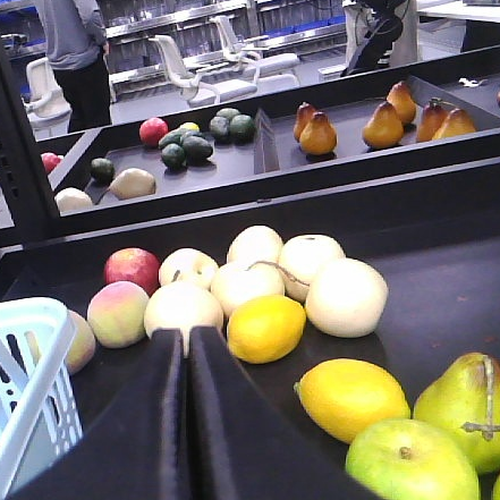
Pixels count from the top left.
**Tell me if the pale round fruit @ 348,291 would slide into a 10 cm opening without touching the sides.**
Yes

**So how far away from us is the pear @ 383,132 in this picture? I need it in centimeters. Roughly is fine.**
110 cm

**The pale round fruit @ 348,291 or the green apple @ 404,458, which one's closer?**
The green apple

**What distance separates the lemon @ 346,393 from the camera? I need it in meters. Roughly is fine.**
0.44 m

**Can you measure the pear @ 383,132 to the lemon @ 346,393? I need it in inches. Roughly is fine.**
31 in

